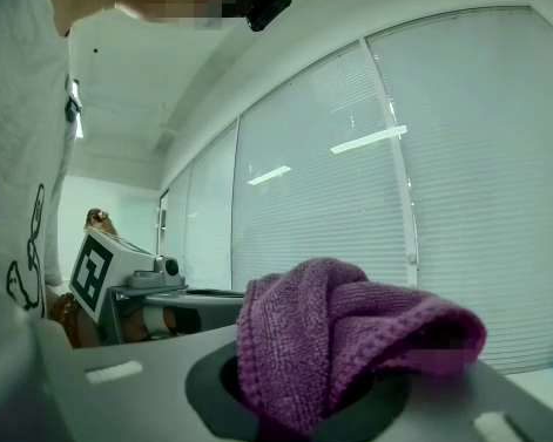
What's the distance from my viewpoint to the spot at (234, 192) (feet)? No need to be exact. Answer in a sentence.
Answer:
It's 5 ft away.
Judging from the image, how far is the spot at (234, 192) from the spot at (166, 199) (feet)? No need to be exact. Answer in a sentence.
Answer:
They're about 10 ft apart.
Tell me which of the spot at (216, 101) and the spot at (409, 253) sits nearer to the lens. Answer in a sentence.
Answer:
The spot at (409, 253) is nearer.
